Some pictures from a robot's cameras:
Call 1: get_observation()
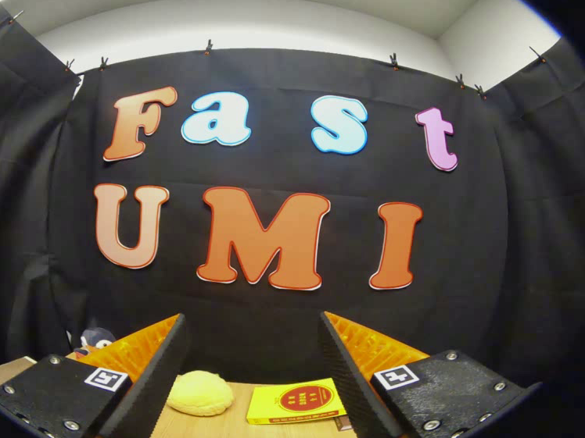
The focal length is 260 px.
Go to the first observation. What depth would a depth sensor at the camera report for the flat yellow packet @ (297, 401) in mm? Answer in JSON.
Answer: {"estimate_mm": 485}
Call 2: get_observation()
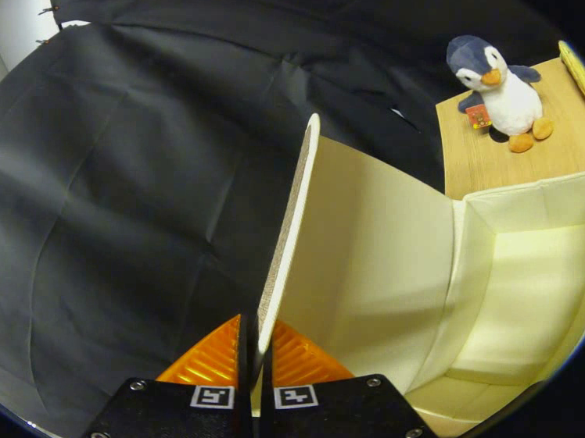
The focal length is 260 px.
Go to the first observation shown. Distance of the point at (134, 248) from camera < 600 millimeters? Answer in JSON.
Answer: {"estimate": false}
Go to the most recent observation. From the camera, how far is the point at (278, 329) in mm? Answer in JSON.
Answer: {"estimate_mm": 119}
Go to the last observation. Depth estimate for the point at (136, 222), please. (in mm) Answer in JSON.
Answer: {"estimate_mm": 503}
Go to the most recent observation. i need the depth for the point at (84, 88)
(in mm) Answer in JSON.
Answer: {"estimate_mm": 472}
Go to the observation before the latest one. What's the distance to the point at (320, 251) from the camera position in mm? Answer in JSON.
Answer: {"estimate_mm": 766}
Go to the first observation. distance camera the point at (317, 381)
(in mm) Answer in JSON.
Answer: {"estimate_mm": 574}
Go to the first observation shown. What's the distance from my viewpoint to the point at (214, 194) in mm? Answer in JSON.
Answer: {"estimate_mm": 761}
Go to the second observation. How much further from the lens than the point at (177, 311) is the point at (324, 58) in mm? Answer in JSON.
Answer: {"estimate_mm": 111}
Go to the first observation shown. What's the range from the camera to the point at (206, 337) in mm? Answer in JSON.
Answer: {"estimate_mm": 711}
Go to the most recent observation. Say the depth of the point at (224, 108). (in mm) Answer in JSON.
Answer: {"estimate_mm": 620}
